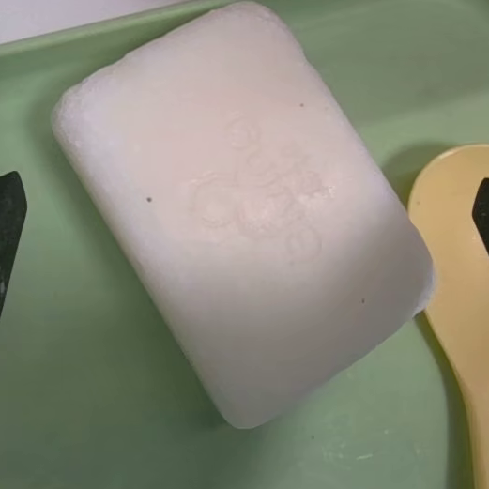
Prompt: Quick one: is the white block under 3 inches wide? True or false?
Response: true

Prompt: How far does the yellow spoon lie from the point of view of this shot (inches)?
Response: about 6.2 inches

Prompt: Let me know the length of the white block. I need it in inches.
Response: about 3.3 inches

